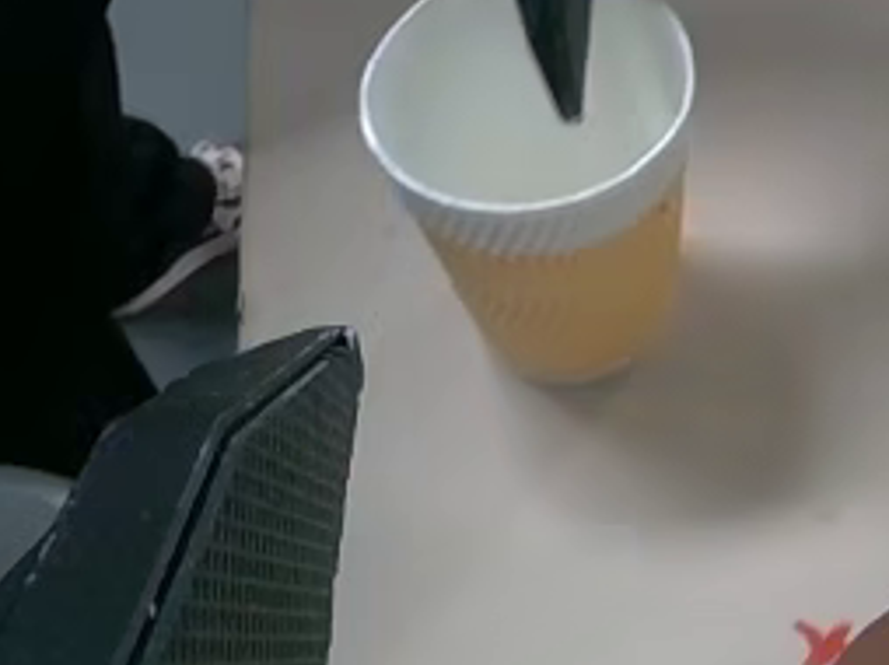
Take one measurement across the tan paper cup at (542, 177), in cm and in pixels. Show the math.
Physical size: about 6.5 cm
Endpoints: (381, 166), (685, 188)
Size in the image = sqrt((685 - 381)^2 + (188 - 166)^2) = 305 px
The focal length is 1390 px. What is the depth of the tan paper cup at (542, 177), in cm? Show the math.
Depth = focal length * physical size / size in the image = 1390 * 6.5 / 305 = 29.6 cm
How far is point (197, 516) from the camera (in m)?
0.074
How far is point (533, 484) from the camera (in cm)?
33.5
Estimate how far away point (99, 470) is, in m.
0.078
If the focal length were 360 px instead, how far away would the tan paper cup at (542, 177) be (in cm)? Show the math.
Depth = focal length * physical size / size in the image = 360 * 6.5 / 305 = 7.7 cm
